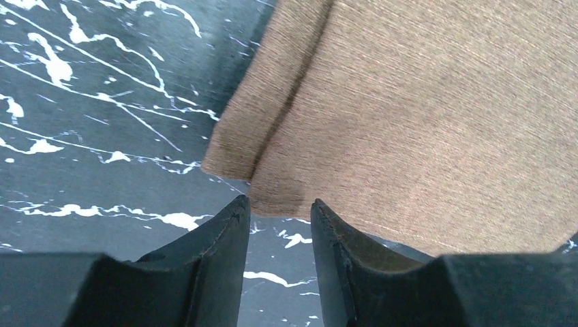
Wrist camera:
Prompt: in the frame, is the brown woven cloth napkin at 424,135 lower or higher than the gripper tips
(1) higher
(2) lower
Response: 1

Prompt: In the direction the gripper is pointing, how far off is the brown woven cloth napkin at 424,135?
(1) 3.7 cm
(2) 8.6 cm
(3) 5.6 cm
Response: 1

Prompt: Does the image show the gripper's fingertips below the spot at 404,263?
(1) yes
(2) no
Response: 2

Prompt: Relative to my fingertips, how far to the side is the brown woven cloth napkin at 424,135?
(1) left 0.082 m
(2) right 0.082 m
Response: 2

